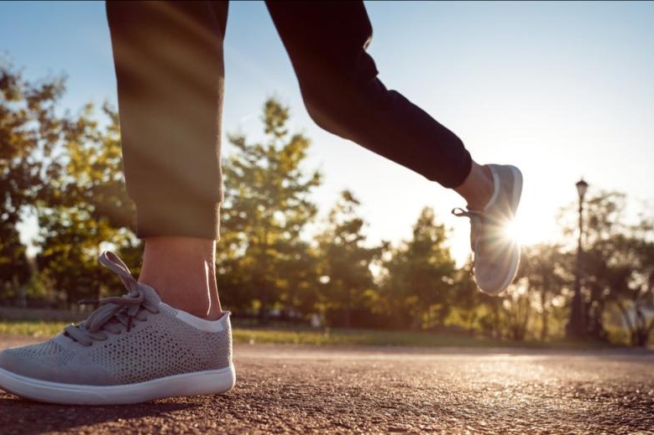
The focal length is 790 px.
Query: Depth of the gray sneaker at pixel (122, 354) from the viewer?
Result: 843 mm
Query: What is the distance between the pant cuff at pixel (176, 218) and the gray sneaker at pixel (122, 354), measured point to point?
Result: 168 mm
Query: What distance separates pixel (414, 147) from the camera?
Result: 939 mm
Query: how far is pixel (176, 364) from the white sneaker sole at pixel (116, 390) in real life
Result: 76 mm
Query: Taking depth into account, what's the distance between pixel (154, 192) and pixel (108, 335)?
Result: 172 mm
